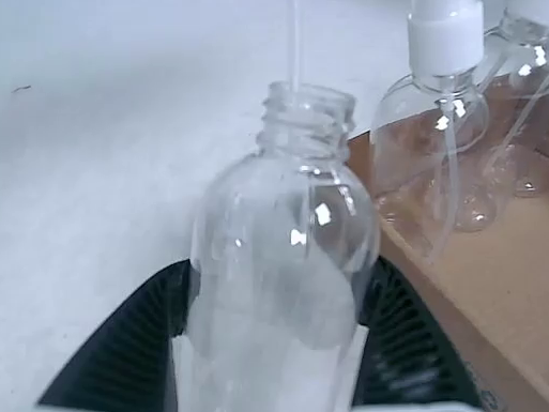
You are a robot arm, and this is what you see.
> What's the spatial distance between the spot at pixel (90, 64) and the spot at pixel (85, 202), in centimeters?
15
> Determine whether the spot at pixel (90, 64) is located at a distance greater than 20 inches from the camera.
Nope.
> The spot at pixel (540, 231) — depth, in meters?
0.25
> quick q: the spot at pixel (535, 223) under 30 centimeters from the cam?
Yep.
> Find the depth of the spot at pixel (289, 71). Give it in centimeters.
36
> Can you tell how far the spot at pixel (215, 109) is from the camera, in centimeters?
33
